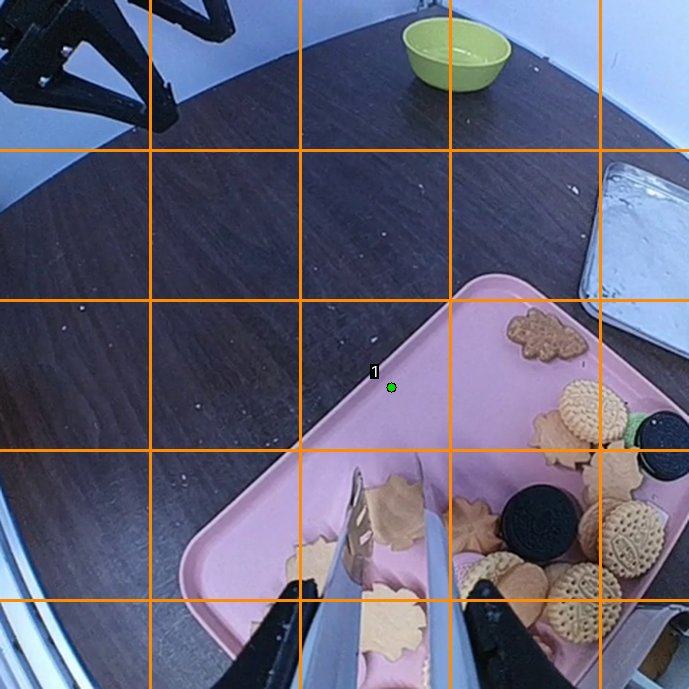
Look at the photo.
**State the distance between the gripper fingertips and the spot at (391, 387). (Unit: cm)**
22.0cm

